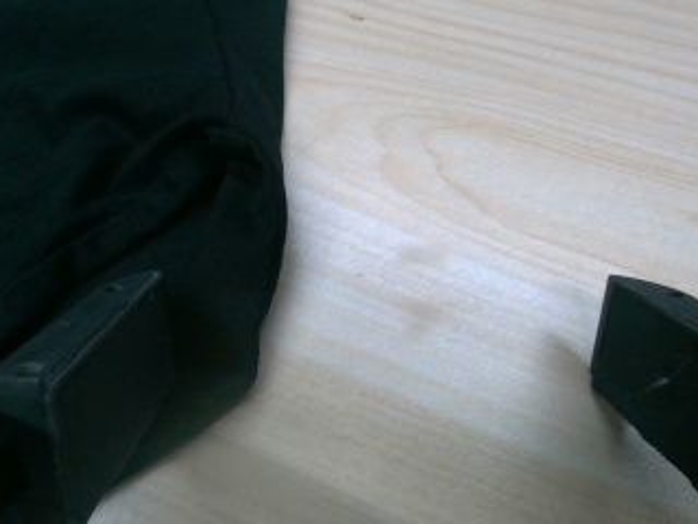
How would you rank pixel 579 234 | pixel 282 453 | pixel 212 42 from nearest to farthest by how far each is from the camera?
pixel 282 453 → pixel 579 234 → pixel 212 42

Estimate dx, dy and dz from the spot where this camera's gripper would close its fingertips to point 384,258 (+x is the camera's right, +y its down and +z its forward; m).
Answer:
(0.002, -0.007, 0.001)

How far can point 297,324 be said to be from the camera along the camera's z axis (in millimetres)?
105

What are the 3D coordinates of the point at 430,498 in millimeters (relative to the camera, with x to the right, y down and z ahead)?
(15, 45, 90)

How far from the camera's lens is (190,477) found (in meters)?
0.09

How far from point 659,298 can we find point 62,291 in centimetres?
10.7

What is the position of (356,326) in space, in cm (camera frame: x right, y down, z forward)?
(0.2, 1.4, 10.5)

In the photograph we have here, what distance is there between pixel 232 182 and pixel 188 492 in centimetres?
6.3

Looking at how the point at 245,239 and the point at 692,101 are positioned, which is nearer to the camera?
the point at 245,239

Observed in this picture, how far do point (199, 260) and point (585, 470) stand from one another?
0.09m

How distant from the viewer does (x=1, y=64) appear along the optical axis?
0.13 m

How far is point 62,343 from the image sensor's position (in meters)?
0.06

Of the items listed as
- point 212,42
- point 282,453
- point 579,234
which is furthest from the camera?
point 212,42

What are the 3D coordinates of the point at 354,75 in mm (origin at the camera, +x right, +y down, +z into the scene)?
(2, -56, 142)

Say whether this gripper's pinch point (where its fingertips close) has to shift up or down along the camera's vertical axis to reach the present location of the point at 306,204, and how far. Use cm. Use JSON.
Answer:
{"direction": "up", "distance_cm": 2.1}

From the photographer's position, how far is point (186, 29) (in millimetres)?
141

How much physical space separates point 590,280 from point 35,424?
0.360 feet

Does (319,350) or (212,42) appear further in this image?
(212,42)

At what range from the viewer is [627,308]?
0.255ft

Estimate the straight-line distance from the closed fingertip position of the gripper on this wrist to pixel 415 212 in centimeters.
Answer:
2.2

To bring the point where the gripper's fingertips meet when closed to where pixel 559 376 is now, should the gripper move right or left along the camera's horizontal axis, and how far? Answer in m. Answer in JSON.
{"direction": "right", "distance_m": 0.038}

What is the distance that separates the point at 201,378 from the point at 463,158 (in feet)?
0.28

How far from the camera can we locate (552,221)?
0.12m

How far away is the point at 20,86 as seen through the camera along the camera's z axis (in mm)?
126

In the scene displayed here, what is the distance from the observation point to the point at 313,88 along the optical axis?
0.14 metres

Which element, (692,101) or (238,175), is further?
(692,101)
